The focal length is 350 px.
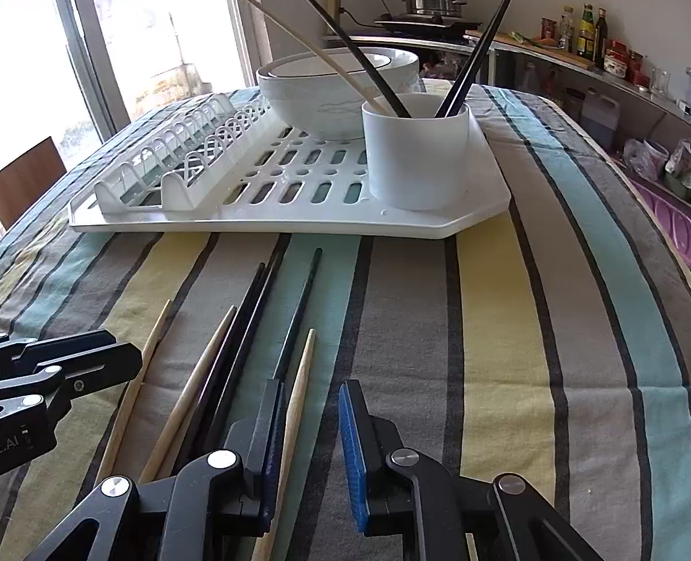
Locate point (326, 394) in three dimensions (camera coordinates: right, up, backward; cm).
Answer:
(-0.8, -4.9, -14.7)

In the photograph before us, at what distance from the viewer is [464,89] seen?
196 millimetres

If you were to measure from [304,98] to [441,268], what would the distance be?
18.1 centimetres

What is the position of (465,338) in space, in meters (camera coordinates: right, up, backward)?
(0.059, -0.027, -0.164)

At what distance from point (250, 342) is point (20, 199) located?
3.881 ft

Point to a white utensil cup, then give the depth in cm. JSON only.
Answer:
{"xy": [417, 154], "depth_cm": 19.2}

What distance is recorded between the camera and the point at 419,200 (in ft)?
0.70

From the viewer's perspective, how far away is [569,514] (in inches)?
3.86

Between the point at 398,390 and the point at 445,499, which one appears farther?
the point at 398,390

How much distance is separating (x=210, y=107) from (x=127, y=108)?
36.56 inches

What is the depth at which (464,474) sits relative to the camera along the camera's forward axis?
11.8 cm

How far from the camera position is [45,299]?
204 millimetres

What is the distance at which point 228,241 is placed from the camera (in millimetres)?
228

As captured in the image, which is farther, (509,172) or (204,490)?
(509,172)

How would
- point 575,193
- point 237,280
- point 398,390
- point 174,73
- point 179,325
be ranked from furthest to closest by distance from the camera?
point 174,73 > point 575,193 > point 237,280 > point 179,325 > point 398,390

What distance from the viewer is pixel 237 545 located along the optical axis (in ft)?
0.33

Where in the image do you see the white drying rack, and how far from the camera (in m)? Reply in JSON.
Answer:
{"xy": [288, 218], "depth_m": 0.224}

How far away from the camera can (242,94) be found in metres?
0.52

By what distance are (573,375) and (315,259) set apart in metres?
0.16
